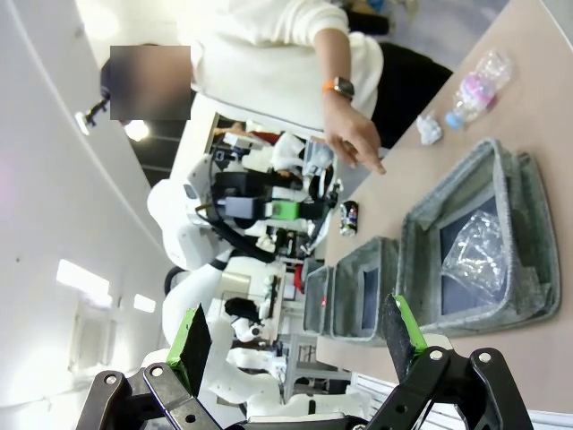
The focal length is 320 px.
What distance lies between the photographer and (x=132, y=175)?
3.454 meters

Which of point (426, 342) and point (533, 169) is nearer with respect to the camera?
point (426, 342)

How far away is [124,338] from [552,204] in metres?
4.200

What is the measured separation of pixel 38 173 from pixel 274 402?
199.9 cm

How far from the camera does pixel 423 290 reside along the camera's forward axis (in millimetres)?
547

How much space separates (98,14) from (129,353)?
13.490 ft

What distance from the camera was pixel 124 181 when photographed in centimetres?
321.8

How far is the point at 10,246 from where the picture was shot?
4.849 feet

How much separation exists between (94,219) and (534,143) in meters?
3.126

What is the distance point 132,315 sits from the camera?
3810 mm

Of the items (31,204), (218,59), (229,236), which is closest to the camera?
(229,236)

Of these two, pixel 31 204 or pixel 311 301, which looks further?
pixel 31 204

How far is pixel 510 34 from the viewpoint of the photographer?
1.217 ft

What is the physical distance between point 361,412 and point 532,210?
914 millimetres

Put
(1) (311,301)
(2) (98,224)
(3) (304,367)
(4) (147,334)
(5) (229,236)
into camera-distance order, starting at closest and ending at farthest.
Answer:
(5) (229,236), (1) (311,301), (3) (304,367), (2) (98,224), (4) (147,334)

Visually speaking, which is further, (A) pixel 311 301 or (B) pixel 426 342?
(A) pixel 311 301

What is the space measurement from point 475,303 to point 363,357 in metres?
0.449

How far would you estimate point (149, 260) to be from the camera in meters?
4.468

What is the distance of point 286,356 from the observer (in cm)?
243.1

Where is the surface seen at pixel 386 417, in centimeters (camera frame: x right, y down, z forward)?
(2.7, 5.1, 7.5)

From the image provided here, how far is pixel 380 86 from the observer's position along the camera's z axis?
0.825 meters

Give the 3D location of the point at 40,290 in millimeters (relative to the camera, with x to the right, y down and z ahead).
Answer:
(-1705, 450, 1828)

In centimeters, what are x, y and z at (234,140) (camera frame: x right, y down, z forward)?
(-7.5, -13.1, 48.3)
